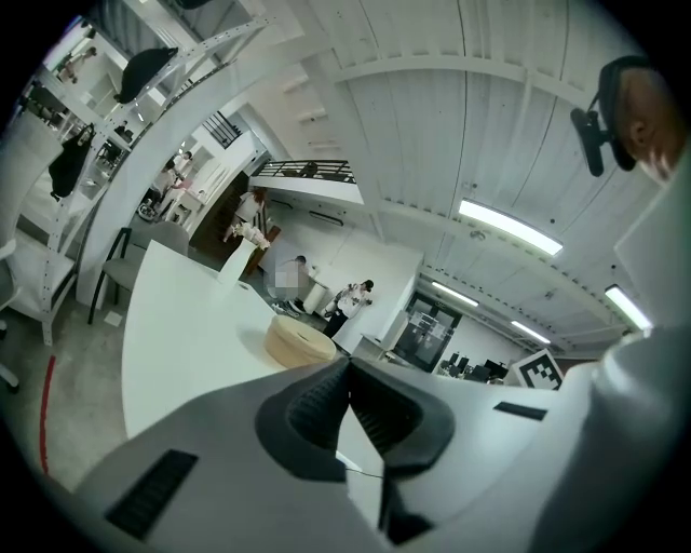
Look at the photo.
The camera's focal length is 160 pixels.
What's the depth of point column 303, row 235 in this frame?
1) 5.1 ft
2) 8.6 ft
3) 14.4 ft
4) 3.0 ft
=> 3)
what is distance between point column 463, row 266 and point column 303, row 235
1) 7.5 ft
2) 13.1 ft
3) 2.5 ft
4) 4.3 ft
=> 2)
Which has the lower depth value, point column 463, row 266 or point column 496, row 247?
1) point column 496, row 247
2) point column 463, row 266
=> 1)
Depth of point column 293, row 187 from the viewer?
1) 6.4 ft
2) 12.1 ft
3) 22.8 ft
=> 2)
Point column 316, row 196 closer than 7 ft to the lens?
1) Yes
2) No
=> 2)
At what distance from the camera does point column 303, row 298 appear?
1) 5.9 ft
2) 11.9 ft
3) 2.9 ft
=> 2)
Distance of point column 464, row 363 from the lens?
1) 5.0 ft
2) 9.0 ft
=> 2)
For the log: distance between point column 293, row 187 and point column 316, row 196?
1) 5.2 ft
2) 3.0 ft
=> 2)
